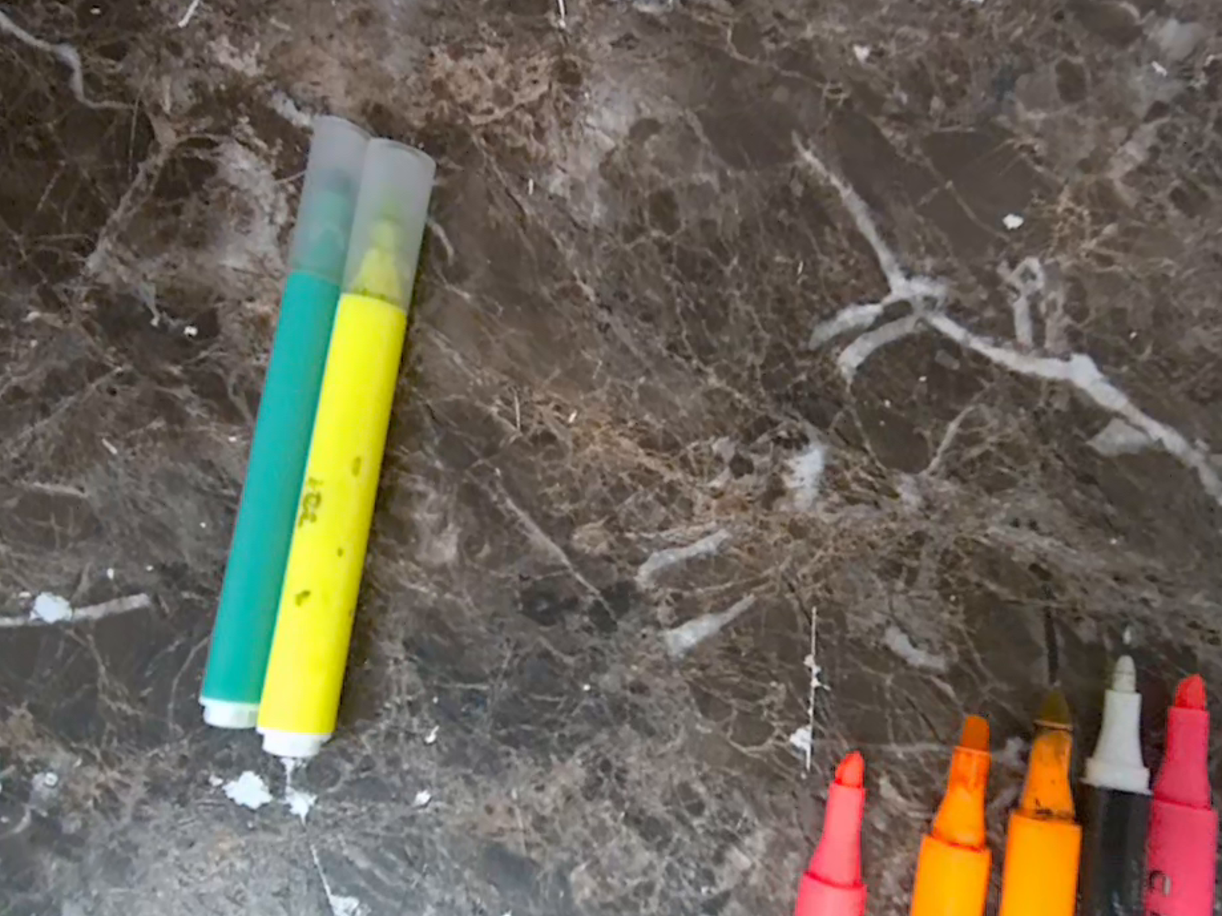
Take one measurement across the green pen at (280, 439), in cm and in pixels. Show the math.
Physical span ≈ 13.4 cm
Opposite edges: (224, 728), (344, 120)
Span in pixels = sqrt((344 - 224)^2 + (728 - 120)^2) = 620 px
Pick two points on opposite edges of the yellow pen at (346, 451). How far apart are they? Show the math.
Physical span ≈ 13.3 cm
Opposite edges: (289, 756), (405, 146)
Span in pixels = sqrt((405 - 289)^2 + (756 - 146)^2) = 621 px
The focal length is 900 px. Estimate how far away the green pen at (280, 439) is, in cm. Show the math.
Distance = focal length * physical span / span in pixels = 900 * 13.4 / 620 = 19.5 cm
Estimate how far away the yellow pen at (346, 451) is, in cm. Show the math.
Distance = focal length * physical span / span in pixels = 900 * 13.3 / 621 = 19.3 cm
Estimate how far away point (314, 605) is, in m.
0.199
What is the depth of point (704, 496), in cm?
21.4
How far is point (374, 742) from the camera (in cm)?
21.0
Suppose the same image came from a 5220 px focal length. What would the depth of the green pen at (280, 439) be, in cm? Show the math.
Distance = focal length * physical span / span in pixels = 5220 * 13.4 / 620 = 112.8 cm
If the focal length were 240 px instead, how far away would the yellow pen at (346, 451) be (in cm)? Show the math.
Distance = focal length * physical span / span in pixels = 240 * 13.3 / 621 = 5.1 cm
